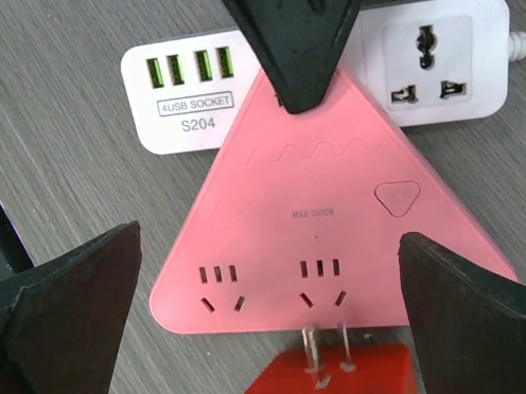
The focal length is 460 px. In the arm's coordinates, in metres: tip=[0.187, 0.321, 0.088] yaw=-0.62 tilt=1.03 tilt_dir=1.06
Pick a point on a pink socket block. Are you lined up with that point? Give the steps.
Pink socket block: at (322, 184)
Going straight down, the gripper lands at: (284, 240)
Error right in the picture ≈ 0.016 m
Error up in the picture ≈ 0.021 m
Picture right, in the arm's axes = (cos(yaw), sin(yaw)) = (cos(-0.62), sin(-0.62)) = (0.814, -0.581)
Picture up, in the arm's axes = (-sin(yaw), cos(yaw)) = (0.581, 0.814)
Move = error right × picture right + error up × picture up = 0.016 × (0.814, -0.581) + 0.021 × (0.581, 0.814) = (0.025, 0.008) m
Target = tip + move = (0.187, 0.321) + (0.025, 0.008) = (0.212, 0.329) m
Distance to move = √(0.025² + 0.008²) = 0.026 m
Lined up (within 0.02 m)? 0.026 ≥ 0.02, so no
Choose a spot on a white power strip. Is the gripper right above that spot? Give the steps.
White power strip: at (425, 52)
Going straight down, the gripper lands at: (284, 240)
Error right in the picture ≈ 0.057 m
Error up in the picture ≈ 0.076 m
Picture right, in the arm's axes = (cos(yaw), sin(yaw)) = (cos(-0.62), sin(-0.62)) = (0.814, -0.581)
Picture up, in the arm's axes = (-sin(yaw), cos(yaw)) = (0.581, 0.814)
Move = error right × picture right + error up × picture up = 0.057 × (0.814, -0.581) + 0.076 × (0.581, 0.814) = (0.091, 0.029) m
Target = tip + move = (0.187, 0.321) + (0.091, 0.029) = (0.278, 0.350) m
Distance to move = √(0.091² + 0.029²) = 0.096 m
Lined up (within 0.02 m)? 0.096 ≥ 0.02, so no
